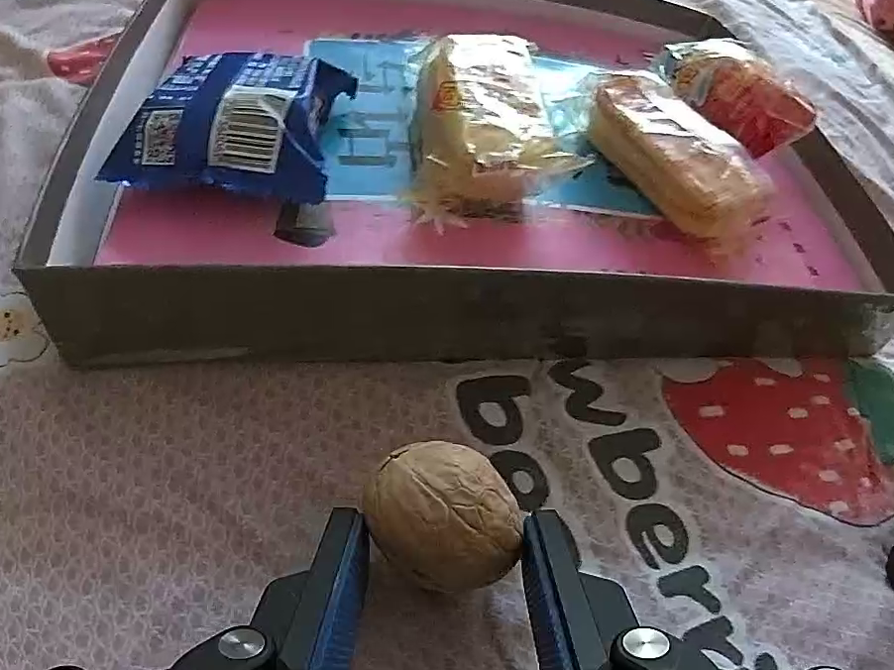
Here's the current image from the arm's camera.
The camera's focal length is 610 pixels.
Input: Suppose scene points in front of the lens get negative z values. Which object's z is the maximum of the two, the blue packet seen at (223, 126) or the walnut?
Output: the walnut
Input: Would moving the blue packet seen at (223, 126) leftward in the camera view bring it horizontally closer to the walnut?
Output: no
Input: Is a leftward move in the image the correct choice for getting from the blue packet seen at (223, 126) to the walnut?
Output: no
Input: Comparing closeness to the camera, which of these claims is accurate: the blue packet seen at (223, 126) is nearer or the walnut is nearer?
Output: the walnut is nearer
